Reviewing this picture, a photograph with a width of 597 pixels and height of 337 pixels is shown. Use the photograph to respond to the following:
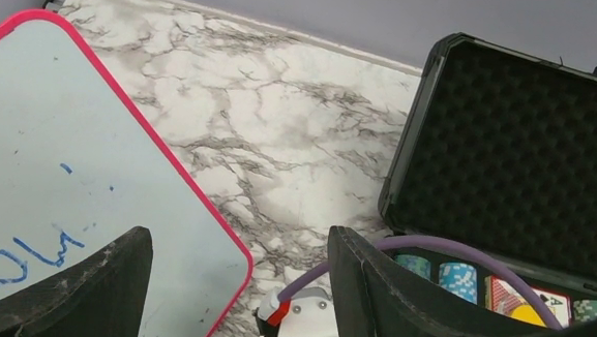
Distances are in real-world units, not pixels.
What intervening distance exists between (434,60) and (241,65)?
25.4cm

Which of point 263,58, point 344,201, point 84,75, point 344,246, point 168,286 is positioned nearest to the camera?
point 344,246

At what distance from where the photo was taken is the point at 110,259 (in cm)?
10.5

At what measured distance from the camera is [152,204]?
33.5cm

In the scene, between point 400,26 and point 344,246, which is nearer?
point 344,246

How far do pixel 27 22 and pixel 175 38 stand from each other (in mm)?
364

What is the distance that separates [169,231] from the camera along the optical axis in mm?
352

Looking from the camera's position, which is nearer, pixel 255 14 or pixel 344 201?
pixel 344 201

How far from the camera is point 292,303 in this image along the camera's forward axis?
0.318 meters

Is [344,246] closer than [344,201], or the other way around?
[344,246]

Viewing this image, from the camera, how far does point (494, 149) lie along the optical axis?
49.6cm

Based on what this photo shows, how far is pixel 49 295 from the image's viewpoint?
0.083m

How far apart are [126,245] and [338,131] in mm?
490

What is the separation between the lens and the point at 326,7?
24.34 inches

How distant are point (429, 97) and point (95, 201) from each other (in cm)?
33.1

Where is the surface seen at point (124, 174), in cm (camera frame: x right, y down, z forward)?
(-12.5, 0.4, 31.2)

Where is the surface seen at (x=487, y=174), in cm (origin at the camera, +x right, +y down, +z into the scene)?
(20.4, 0.7, 50.2)

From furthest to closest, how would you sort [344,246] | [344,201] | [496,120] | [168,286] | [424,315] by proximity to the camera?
[344,201] > [496,120] > [168,286] > [344,246] > [424,315]

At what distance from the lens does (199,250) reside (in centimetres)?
38.0

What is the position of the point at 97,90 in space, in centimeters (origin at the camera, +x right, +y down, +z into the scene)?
(-13.2, -5.1, 28.7)

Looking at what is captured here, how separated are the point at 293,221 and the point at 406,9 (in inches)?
12.49

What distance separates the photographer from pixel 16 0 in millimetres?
558
